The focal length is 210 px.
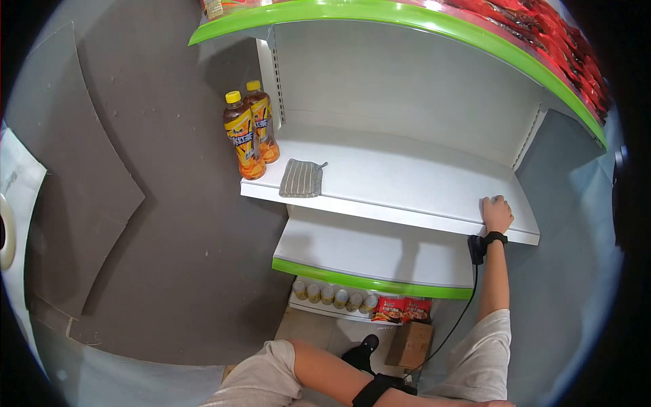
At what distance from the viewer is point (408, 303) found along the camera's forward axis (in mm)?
1119

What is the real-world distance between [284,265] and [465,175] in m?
0.733

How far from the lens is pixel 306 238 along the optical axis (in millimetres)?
883

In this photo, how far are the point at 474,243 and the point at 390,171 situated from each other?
276 millimetres

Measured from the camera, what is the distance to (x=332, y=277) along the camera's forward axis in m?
0.781

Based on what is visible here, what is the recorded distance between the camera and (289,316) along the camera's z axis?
1.280 m

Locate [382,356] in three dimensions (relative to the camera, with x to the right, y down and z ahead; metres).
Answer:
(0.492, 1.085, 1.073)

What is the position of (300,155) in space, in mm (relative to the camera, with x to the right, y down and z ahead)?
(-28, -121, 562)

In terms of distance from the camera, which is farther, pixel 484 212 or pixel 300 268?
pixel 300 268

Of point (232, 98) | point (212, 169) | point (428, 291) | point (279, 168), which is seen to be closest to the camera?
point (232, 98)

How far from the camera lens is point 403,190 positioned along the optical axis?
1.493ft

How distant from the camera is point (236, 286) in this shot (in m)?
0.619

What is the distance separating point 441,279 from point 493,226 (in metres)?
0.484

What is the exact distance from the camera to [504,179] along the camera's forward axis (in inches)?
17.43

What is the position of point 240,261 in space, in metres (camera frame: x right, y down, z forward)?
(-0.229, 0.199, 0.624)

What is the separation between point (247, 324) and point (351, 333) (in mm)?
814

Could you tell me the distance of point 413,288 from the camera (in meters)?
0.711

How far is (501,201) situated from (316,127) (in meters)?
0.611

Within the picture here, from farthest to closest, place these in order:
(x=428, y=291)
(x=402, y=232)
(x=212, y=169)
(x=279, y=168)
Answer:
(x=402, y=232)
(x=428, y=291)
(x=279, y=168)
(x=212, y=169)

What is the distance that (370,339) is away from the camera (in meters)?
1.163

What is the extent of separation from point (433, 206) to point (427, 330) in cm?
100.5

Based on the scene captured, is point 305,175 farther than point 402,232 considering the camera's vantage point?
No

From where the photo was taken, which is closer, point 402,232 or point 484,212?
point 484,212
